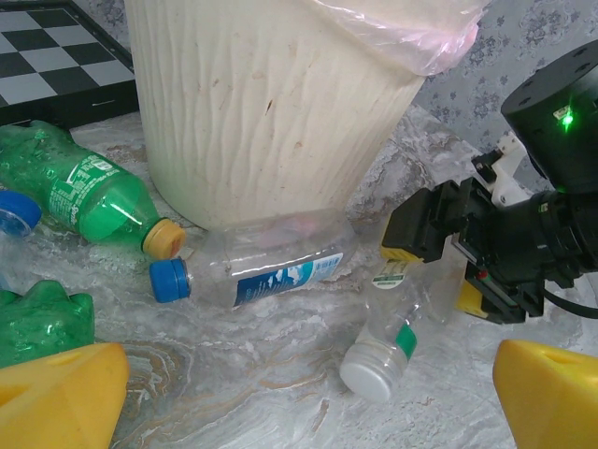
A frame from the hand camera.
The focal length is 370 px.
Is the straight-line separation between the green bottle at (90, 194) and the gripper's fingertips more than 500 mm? Nope
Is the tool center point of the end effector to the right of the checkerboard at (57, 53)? Yep
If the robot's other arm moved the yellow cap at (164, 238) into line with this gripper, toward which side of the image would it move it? Right
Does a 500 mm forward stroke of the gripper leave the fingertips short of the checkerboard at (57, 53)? Nope
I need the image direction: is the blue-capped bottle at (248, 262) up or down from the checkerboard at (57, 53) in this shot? Down
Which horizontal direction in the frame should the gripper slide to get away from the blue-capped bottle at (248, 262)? Right
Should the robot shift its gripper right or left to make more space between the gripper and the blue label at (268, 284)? Right
